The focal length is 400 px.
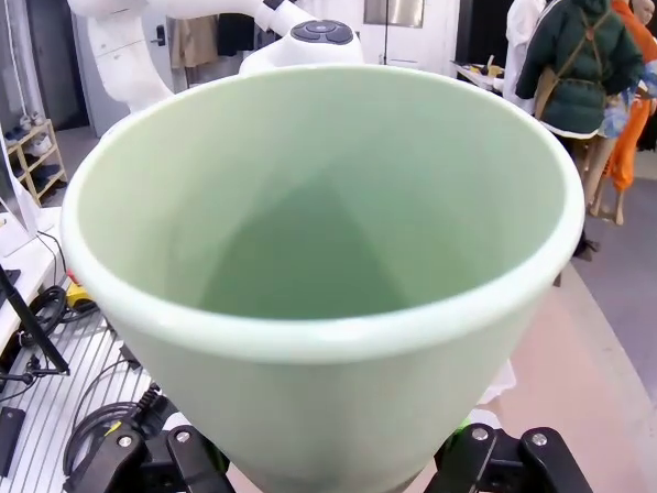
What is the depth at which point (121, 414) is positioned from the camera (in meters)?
0.577

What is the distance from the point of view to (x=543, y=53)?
143.6 centimetres

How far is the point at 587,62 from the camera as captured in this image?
1344mm

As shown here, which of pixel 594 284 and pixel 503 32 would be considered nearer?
pixel 594 284

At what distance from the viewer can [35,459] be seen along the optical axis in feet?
1.641

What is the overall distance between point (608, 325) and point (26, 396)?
2272 mm

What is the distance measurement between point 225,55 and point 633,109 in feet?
11.065

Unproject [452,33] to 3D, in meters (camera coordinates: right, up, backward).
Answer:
(1.223, 2.104, -3.430)

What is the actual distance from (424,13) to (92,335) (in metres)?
3.801

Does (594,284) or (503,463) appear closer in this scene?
(503,463)

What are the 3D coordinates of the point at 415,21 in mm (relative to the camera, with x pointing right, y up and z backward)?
(832, 2161, -3359)

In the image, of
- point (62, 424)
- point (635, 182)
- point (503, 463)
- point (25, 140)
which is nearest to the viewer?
point (503, 463)

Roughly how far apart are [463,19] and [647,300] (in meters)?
3.013

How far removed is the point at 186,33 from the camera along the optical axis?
3.068m

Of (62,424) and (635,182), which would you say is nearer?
(62,424)

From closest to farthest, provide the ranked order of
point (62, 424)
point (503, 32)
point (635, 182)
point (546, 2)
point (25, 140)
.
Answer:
point (62, 424) → point (546, 2) → point (25, 140) → point (635, 182) → point (503, 32)

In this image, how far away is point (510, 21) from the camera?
1.676 meters

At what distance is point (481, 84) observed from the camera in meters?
2.548

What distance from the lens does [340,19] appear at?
10.906 feet

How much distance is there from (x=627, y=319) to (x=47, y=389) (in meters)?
2.379

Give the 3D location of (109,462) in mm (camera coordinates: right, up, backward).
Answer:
(-52, -51, -76)

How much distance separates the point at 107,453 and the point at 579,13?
6.176 feet

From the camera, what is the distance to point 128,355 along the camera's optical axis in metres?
0.697
